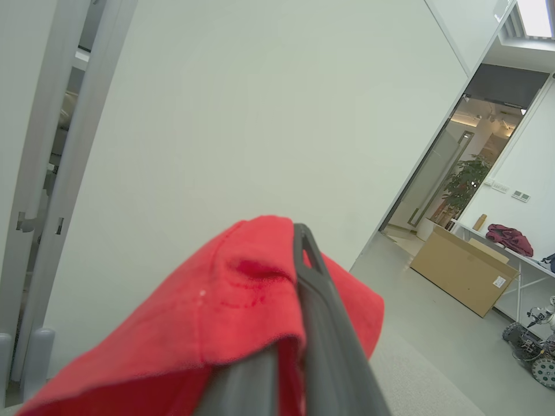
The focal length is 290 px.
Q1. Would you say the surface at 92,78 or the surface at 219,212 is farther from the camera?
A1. the surface at 219,212

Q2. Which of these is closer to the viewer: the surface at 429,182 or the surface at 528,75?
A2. the surface at 528,75

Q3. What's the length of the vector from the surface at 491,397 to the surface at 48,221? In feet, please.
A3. 6.4ft

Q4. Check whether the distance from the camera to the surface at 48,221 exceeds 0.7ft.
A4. yes

